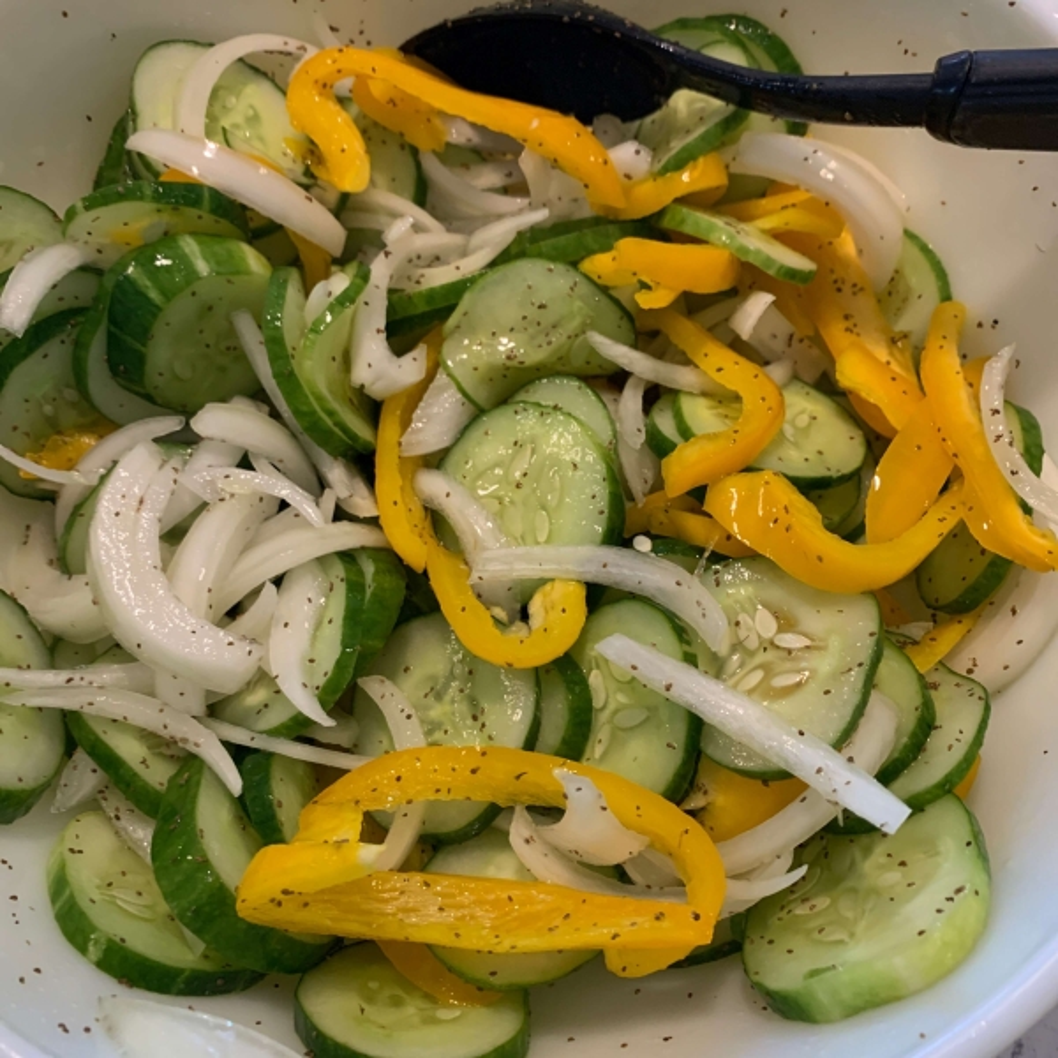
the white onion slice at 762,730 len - 6.1 cm.
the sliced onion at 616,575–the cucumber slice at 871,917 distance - 7.5 cm.
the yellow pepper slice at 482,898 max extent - 7.9 cm.
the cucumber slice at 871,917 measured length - 4.6 cm.
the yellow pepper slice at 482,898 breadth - 3.4 cm.
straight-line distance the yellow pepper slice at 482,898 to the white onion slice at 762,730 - 5.6 cm.
